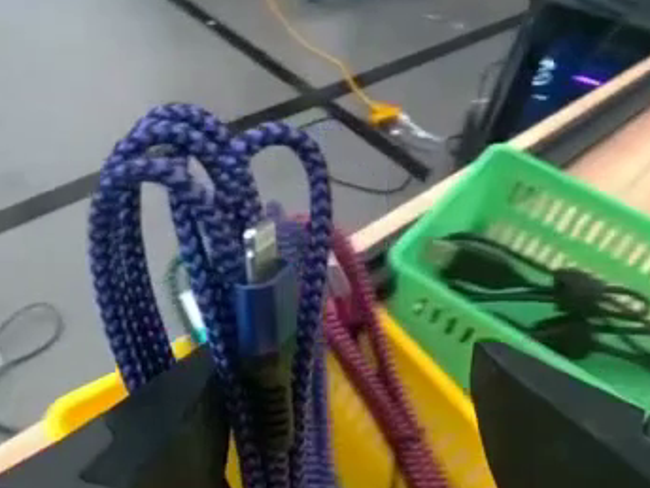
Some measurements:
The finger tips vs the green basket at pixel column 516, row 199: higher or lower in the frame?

lower

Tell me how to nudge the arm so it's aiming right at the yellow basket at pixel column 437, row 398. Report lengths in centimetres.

3.3 centimetres right; 5.1 centimetres down

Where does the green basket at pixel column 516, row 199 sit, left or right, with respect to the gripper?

right

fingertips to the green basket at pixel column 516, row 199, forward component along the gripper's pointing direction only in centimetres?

20.2 centimetres

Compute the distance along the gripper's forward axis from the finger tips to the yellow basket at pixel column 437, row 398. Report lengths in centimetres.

7.2 centimetres

